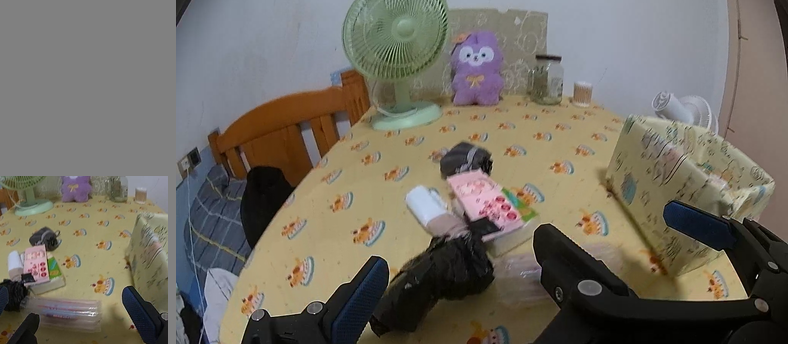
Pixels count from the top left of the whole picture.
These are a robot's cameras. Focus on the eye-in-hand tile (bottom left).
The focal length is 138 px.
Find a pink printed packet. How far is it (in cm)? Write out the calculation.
Pixel: (37, 265)
Endpoints: (23, 266), (47, 263)
Size in the image = √((47 − 23)² + (266 − 263)²) = 24 px
Real size ≈ 4.0 cm
Depth = focal length × real size ÷ size in the image = 138 × 4.0 ÷ 24 = 23.0 cm
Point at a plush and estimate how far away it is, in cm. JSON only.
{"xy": [76, 180], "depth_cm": 53.9}
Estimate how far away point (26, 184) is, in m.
0.43
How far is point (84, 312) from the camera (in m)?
0.16
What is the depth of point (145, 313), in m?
0.07
